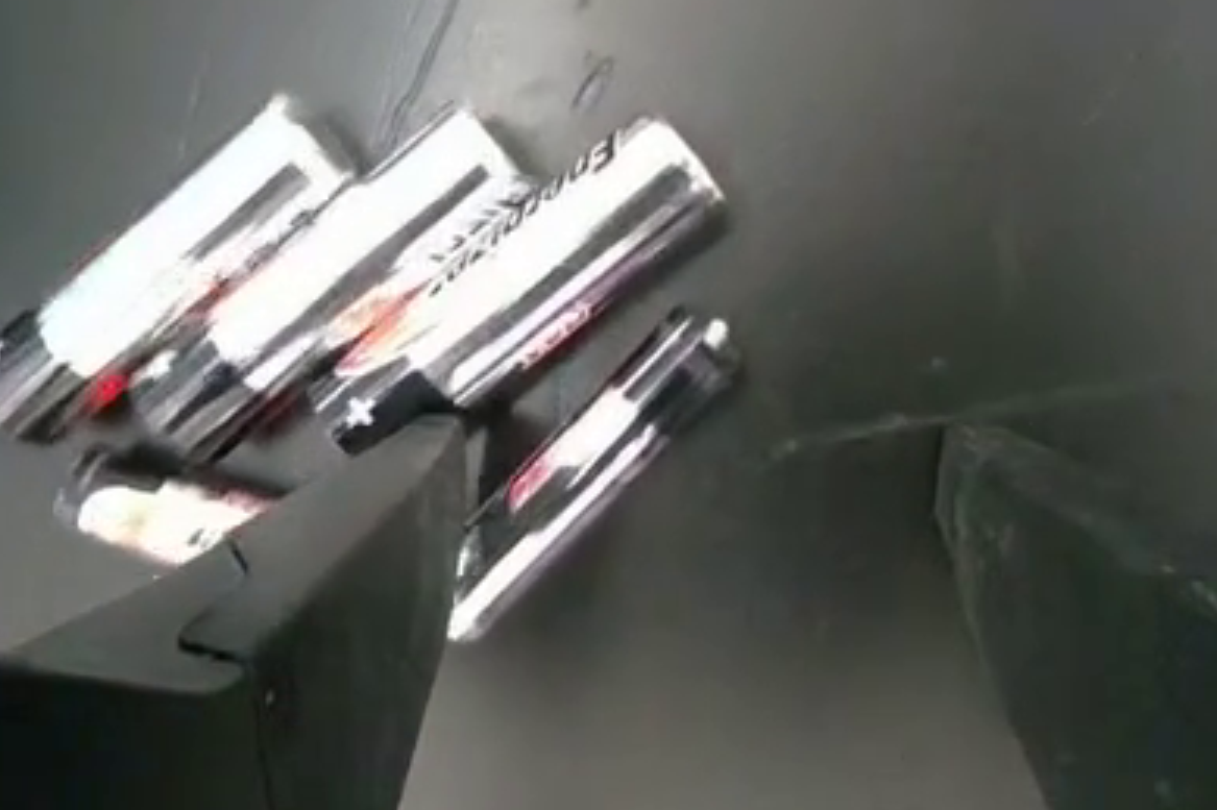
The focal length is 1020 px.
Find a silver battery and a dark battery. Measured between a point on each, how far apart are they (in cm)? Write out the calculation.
Silver battery: pixel (273, 176), depth ≈ 11.7 cm
Dark battery: pixel (683, 364), depth ≈ 11.5 cm
Gap in the image plane ≈ 5.2 cm
Depth gap = 11.7 − 11.5 = 0.2 cm
Distance = √(gap in the image plane² + depth gap²) = √(5.2² + 0.2²) = 5.2 cm
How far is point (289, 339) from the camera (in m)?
0.116
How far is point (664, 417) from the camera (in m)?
0.114
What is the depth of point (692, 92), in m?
0.120
